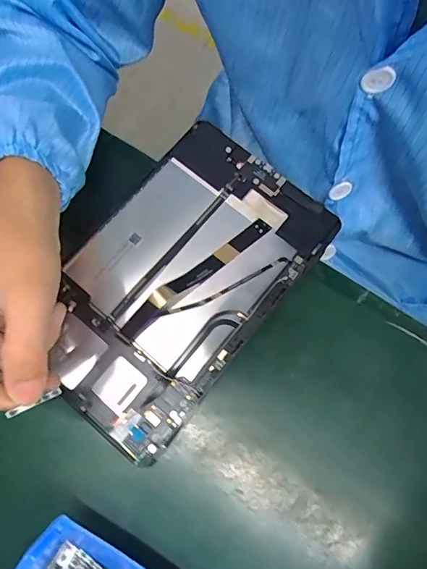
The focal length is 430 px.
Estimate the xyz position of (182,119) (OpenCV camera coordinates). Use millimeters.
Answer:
(-71, -379, 989)

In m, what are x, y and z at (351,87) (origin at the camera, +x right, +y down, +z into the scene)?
(0.088, -0.126, 0.276)

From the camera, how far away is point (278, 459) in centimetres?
32.3

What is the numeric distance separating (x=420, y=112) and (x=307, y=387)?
20.7cm

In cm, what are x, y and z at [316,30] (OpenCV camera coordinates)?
(6.6, -16.3, 27.5)

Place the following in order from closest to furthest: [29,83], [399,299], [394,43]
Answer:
[394,43]
[29,83]
[399,299]

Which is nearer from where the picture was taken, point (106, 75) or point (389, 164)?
point (389, 164)

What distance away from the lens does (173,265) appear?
1.116ft

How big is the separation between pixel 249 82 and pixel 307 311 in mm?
184

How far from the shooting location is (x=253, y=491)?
31.7 cm

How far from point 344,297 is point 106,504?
0.806ft

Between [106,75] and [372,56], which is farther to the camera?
[106,75]

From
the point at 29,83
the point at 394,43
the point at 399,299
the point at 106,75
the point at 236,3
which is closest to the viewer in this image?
the point at 394,43

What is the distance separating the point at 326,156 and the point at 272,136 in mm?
52

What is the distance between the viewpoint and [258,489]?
0.318 metres

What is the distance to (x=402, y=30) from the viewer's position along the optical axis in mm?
244

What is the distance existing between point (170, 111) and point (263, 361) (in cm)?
78.1

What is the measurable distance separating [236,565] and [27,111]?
1.141 feet

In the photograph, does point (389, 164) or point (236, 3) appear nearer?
point (236, 3)

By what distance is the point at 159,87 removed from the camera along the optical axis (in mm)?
925

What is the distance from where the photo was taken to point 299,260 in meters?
0.337

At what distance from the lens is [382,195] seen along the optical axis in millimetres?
371

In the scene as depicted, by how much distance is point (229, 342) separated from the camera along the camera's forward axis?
321 millimetres
